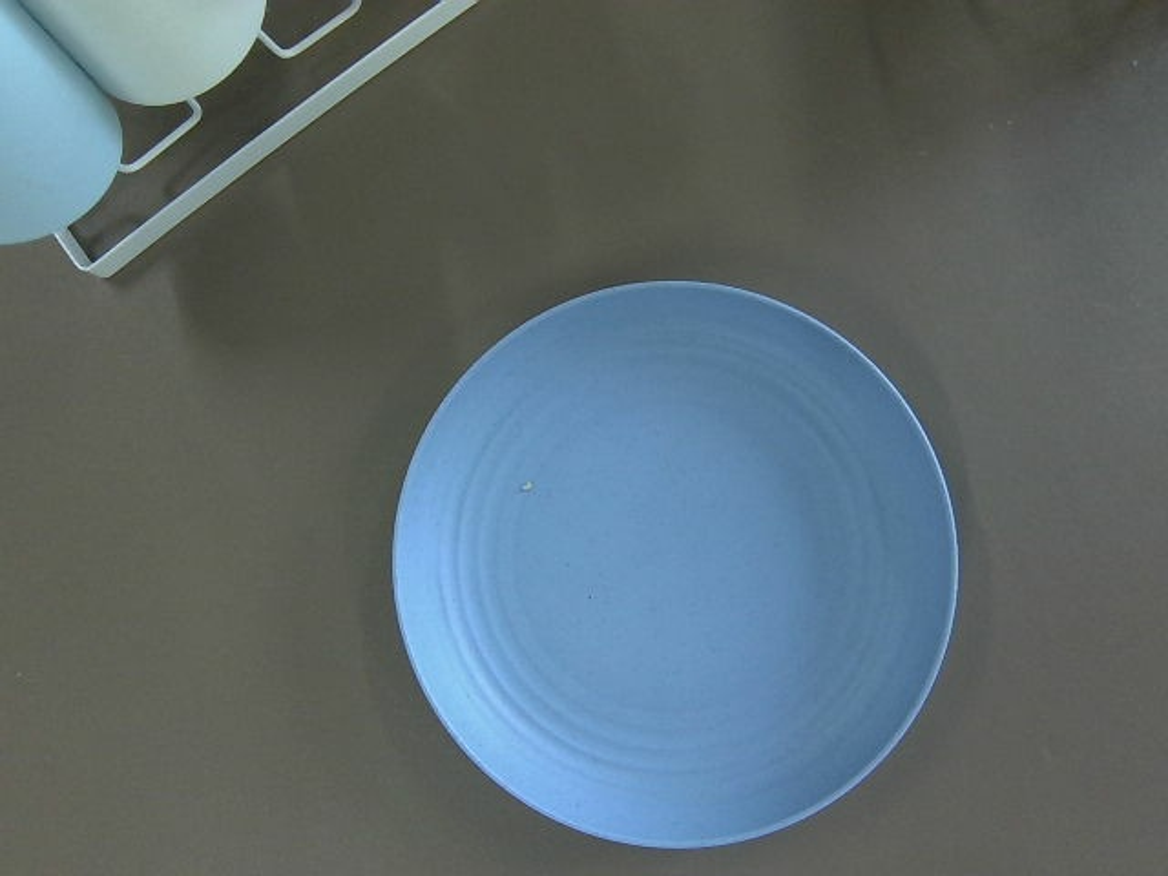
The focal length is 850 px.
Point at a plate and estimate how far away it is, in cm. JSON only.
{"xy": [676, 533], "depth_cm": 36.6}
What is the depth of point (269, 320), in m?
0.387
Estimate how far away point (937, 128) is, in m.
0.371
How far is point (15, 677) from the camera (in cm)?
38.4
